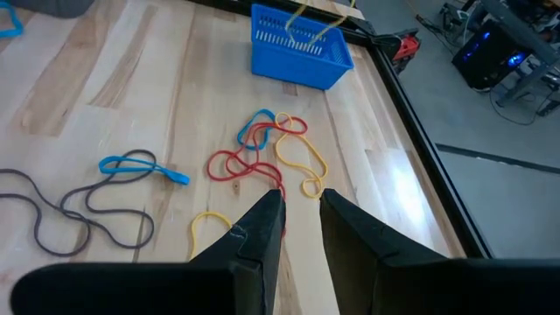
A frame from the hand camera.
the blue basket at pixel (301,21)-the spot at pixel (445,172) closer to camera ... spot at pixel (445,172)
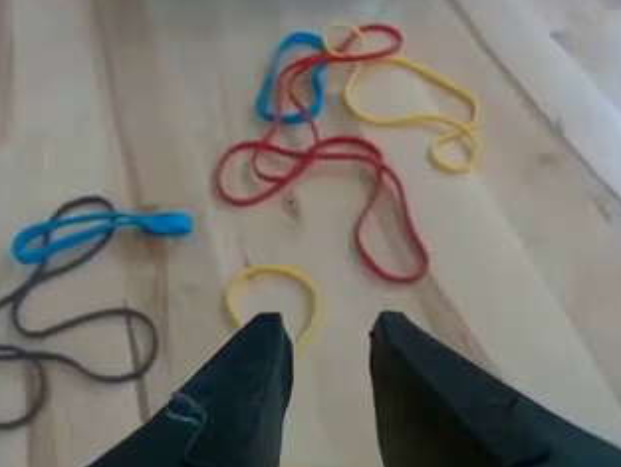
the spot at pixel (548,78)-the spot at pixel (310,265) closer to camera ... spot at pixel (310,265)
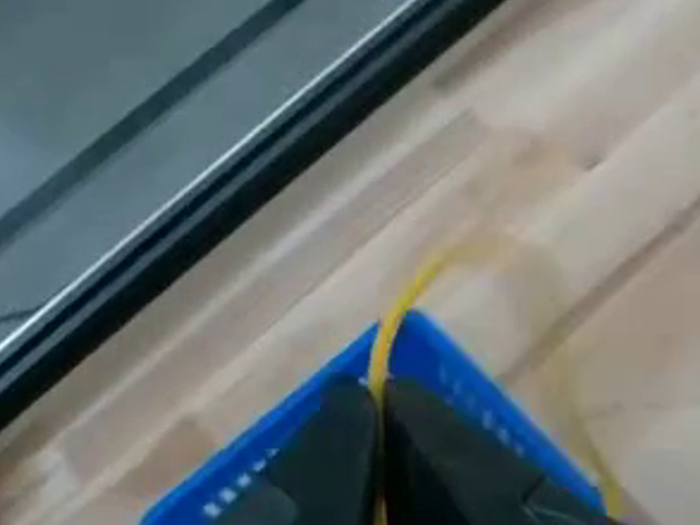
the spot at pixel (541,211)-the spot at pixel (5,120) closer to camera ... spot at pixel (541,211)
